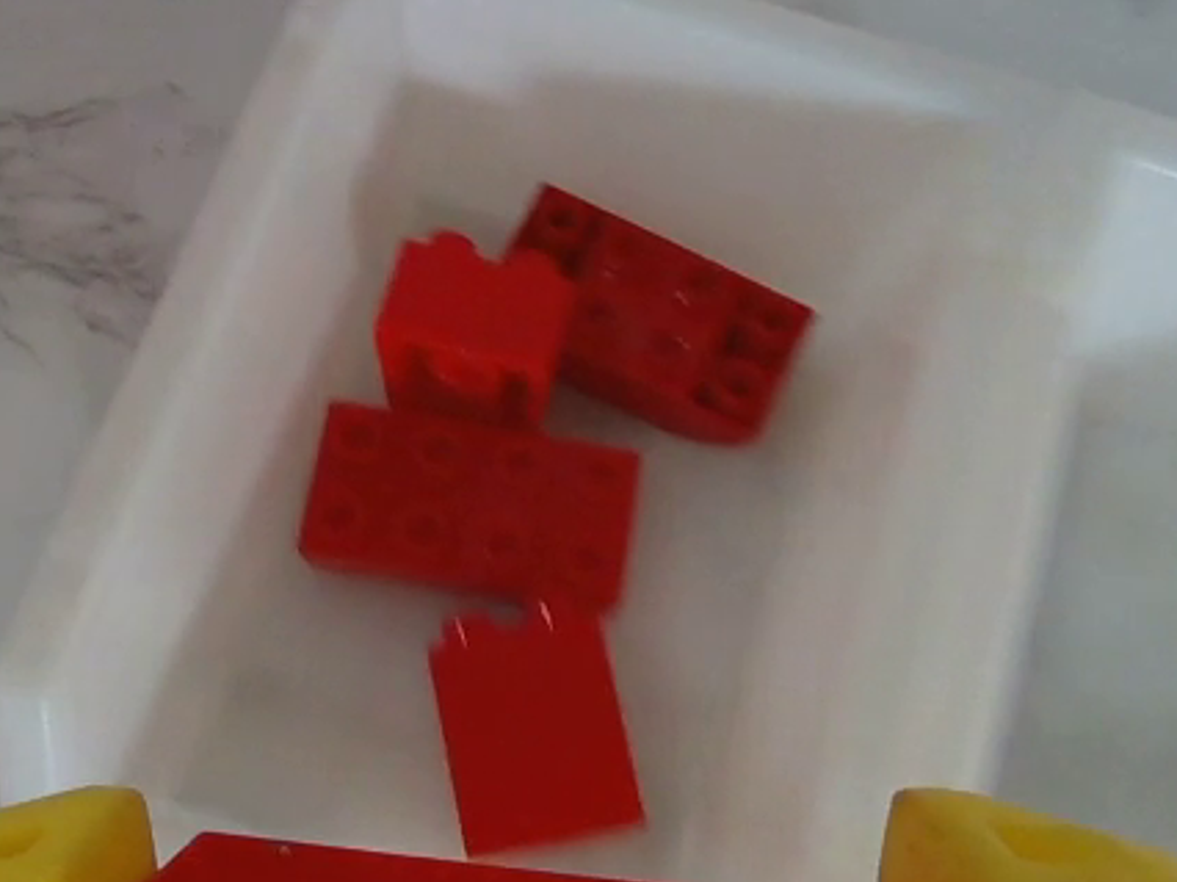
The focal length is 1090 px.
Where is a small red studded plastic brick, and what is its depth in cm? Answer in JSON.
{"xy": [446, 501], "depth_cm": 20.8}
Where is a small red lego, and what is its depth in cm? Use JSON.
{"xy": [471, 333], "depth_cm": 19.0}
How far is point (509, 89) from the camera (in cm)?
20.0
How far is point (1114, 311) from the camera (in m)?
0.202
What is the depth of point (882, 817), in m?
0.143
